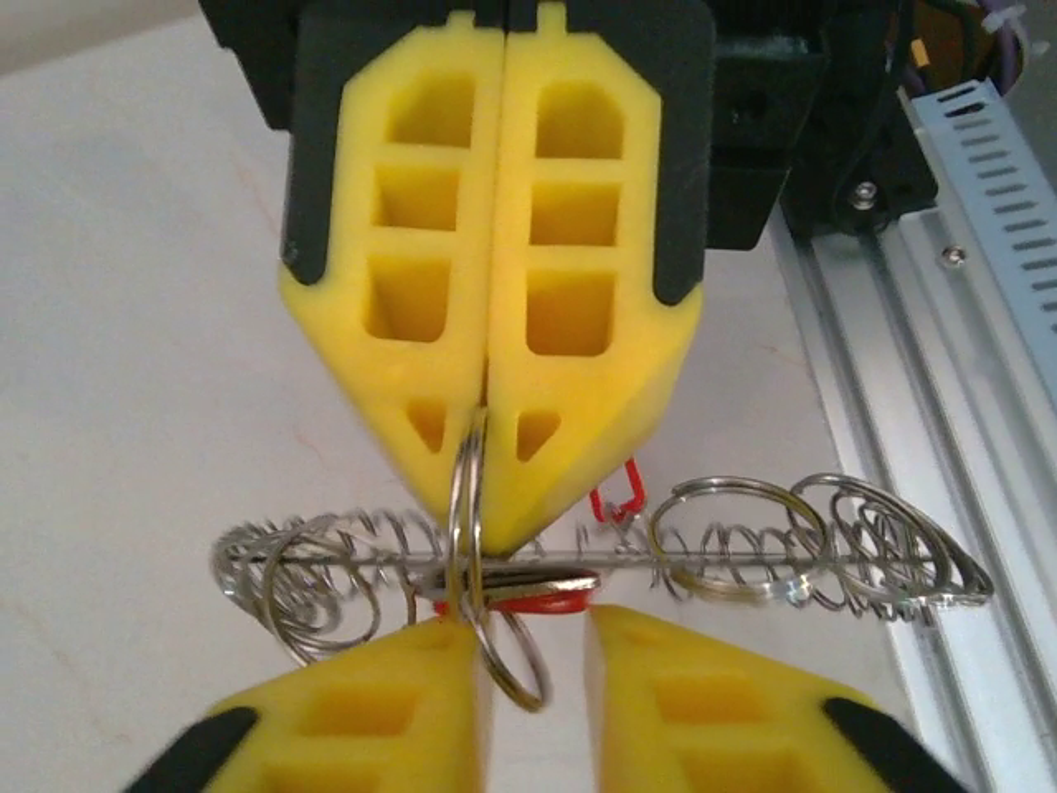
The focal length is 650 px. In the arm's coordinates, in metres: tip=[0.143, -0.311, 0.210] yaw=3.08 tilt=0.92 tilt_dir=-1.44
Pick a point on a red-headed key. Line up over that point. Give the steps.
Red-headed key: at (521, 592)
Spot straight below the gripper: (657, 680)
Gap right in the picture ~ 0.000 m
Gap up in the picture ~ 0.005 m
Picture right, in the arm's axes = (cos(yaw), sin(yaw)) = (cos(3.08), sin(3.08)) = (-0.998, 0.062)
Picture up, in the arm's axes = (-sin(yaw), cos(yaw)) = (-0.062, -0.998)
Move = gap right * picture right + gap up * picture up = 0.000 * (-0.998, 0.062) + 0.005 * (-0.062, -0.998) = (0.000, -0.005) m
Goal = tip + move = (0.143, -0.311) + (0.000, -0.005) = (0.143, -0.316) m
Length of the move = sqrt(0.000**2 + (-0.005)**2) = 0.005 m
Lined up before the move (within 0.02 m)? 0.005 < 0.02, so yes
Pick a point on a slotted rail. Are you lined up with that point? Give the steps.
Slotted rail: at (1011, 218)
Spot straight below the gripper: (657, 680)
Gap right in the picture ~ 0.185 m
Gap up in the picture ~ 0.197 m
Picture right, in the arm's axes = (cos(yaw), sin(yaw)) = (cos(3.08), sin(3.08)) = (-0.998, 0.062)
Picture up, in the arm's axes = (-sin(yaw), cos(yaw)) = (-0.062, -0.998)
Move = gap right * picture right + gap up * picture up = 0.185 * (-0.998, 0.062) + 0.197 * (-0.062, -0.998) = (-0.197, -0.185) m
Goal = tip + move = (0.143, -0.311) + (-0.197, -0.185) = (-0.054, -0.496) m
Length of the move = sqrt((-0.197)**2 + (-0.185)**2) = 0.270 m
Lined up (within 0.02 m)? 0.270 >= 0.02, so no
